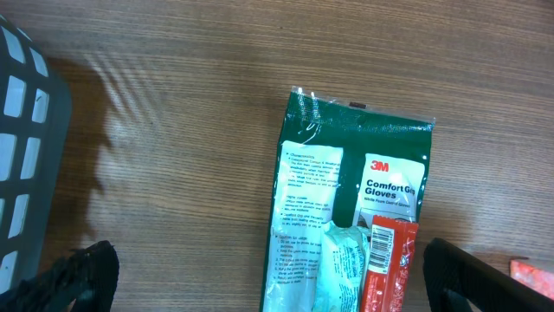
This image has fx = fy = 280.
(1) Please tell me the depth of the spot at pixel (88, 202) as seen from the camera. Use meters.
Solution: 0.226
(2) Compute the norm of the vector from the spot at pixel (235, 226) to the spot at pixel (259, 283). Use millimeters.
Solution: 53
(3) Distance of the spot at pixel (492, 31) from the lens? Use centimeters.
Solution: 27.7
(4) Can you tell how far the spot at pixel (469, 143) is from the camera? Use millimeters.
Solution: 269
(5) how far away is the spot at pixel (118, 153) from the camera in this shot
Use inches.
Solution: 9.1
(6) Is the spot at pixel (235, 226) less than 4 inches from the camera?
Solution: no
